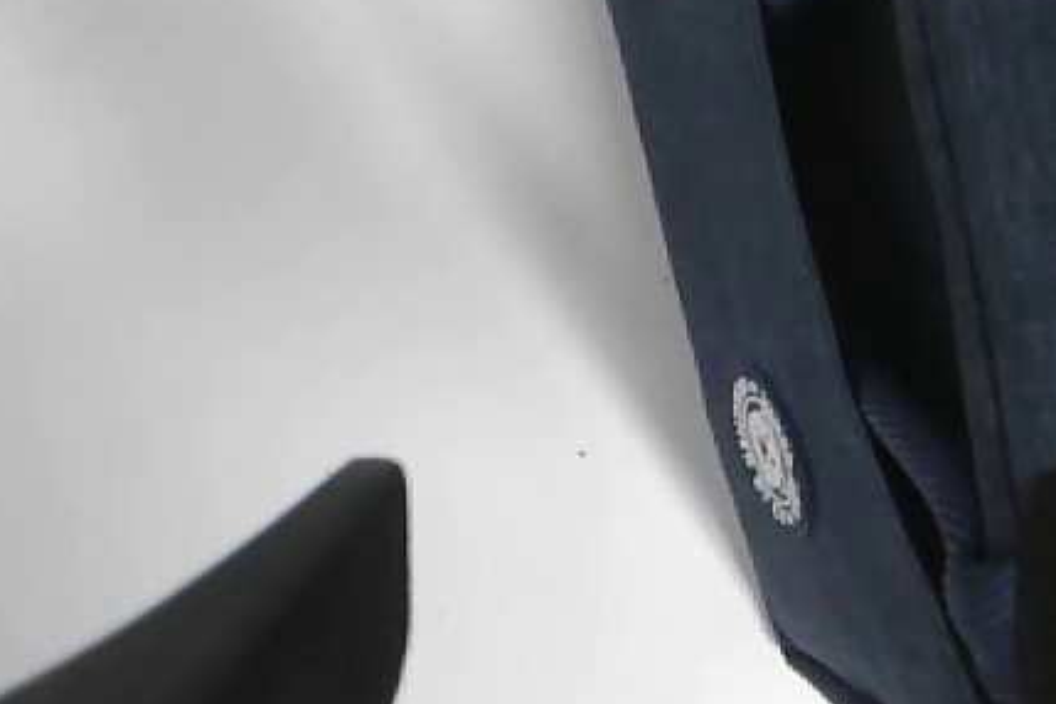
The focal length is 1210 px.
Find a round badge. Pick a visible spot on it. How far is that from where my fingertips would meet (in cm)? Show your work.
Where the fingertips would meet: at (721, 559), depth ~ 12.0 cm
Round badge: at (771, 451), depth ~ 21.7 cm
Ahead = object depth - fingertip depth = 21.7 - 12.0 = 9.7 cm
Right of the fingertips ~ 1.1 cm
Down from the fingertips ~ 0.9 cm
Distance = sqrt(ahead**2 + right**2 + down**2) = sqrt(9.7**2 + 1.1**2 + 0.9**2) = 9.8 cm
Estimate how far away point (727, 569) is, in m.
0.32
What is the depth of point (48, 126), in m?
0.31
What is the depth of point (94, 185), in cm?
31.1
